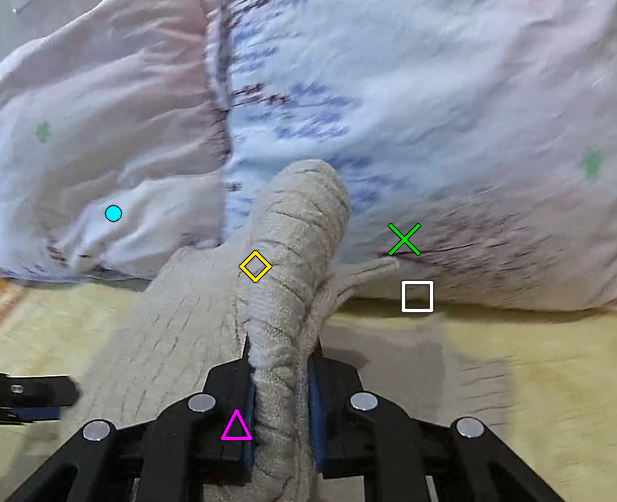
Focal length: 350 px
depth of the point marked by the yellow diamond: 0.110m.
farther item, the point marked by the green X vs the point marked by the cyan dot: The point marked by the cyan dot.
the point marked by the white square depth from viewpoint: 0.256m.
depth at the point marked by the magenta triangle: 0.073m.
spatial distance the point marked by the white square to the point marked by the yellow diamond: 0.180m.
